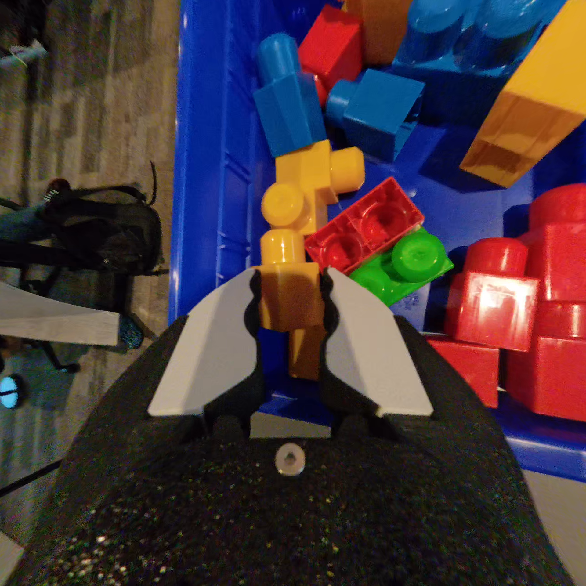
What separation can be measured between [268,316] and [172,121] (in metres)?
1.627

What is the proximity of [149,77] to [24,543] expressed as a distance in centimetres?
308.4

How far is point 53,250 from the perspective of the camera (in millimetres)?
1103

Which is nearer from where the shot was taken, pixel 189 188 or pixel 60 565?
pixel 60 565

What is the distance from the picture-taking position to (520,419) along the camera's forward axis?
12.1 centimetres

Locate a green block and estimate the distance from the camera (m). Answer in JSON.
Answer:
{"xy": [402, 266], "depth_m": 0.135}

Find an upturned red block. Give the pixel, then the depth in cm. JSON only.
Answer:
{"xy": [364, 228], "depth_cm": 15.2}

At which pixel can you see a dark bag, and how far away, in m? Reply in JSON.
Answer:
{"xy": [104, 228], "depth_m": 1.165}

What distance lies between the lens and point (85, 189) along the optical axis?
120.5 centimetres

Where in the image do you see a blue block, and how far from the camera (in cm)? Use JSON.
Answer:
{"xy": [288, 104], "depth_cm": 15.1}

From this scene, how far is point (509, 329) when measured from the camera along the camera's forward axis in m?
0.124

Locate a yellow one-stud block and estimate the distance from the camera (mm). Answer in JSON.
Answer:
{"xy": [290, 298], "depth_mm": 129}

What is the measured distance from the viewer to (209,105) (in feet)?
0.416

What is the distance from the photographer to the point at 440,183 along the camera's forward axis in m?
0.164

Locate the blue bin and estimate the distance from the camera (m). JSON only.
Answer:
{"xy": [203, 158], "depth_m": 0.123}

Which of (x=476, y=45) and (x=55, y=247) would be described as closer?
(x=476, y=45)

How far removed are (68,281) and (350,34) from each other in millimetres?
2028

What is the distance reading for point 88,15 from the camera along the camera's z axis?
1.585 meters

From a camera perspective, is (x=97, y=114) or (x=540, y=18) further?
(x=97, y=114)

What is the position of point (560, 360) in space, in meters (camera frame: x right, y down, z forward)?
(0.127, 0.032, 0.117)

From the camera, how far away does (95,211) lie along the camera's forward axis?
116.1 centimetres

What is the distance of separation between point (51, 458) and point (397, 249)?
244.7 cm

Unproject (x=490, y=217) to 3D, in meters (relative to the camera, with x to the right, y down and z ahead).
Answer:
(0.124, -0.047, 0.154)
